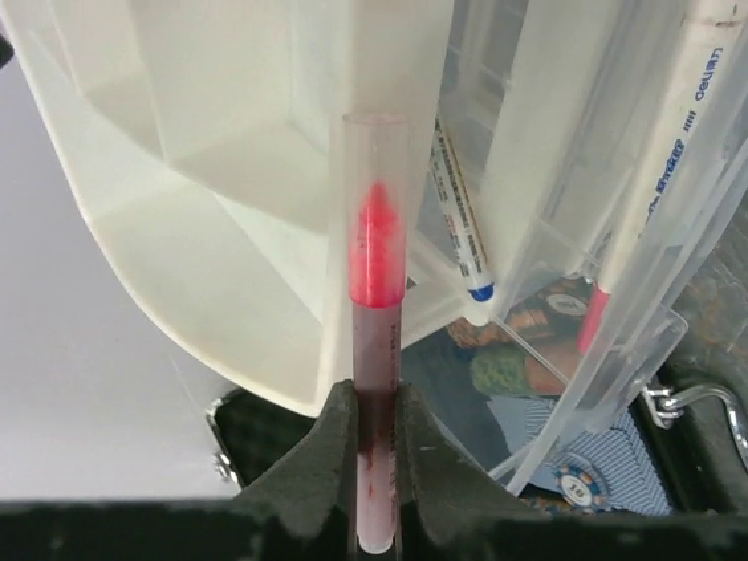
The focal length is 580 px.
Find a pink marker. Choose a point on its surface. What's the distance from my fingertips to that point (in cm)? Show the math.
Where the fingertips would meet: at (380, 392), depth ~ 14.9 cm
Pink marker: at (377, 151), depth ~ 10.8 cm
Forward = object depth - fingertip depth = 10.8 - 14.9 = -4.1 cm
Right of the fingertips ~ 0.0 cm
Down from the fingertips ~ -5.0 cm
Distance = sqrt(forward**2 + right**2 + down**2) = sqrt((-4.1)**2 + 0.0**2 + (-5.0)**2) = 6.5 cm
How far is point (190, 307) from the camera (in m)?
0.256
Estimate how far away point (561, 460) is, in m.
0.450
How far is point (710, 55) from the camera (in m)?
0.131
